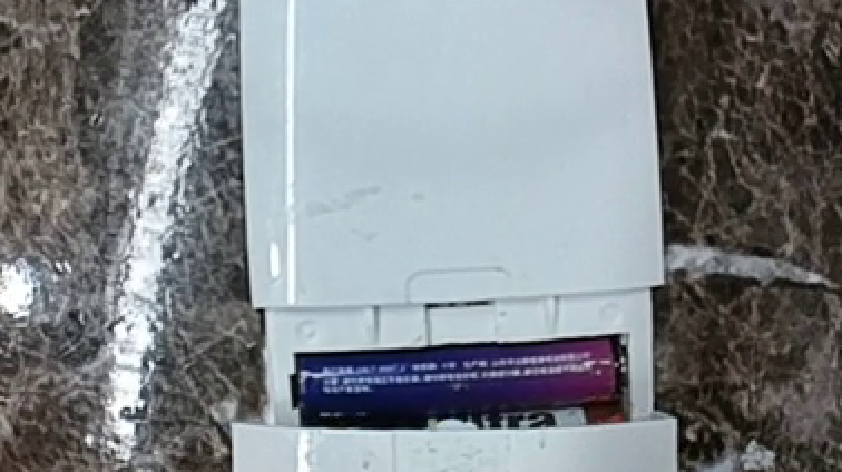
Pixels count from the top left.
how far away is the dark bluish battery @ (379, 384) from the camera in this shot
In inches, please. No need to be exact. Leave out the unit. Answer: 4
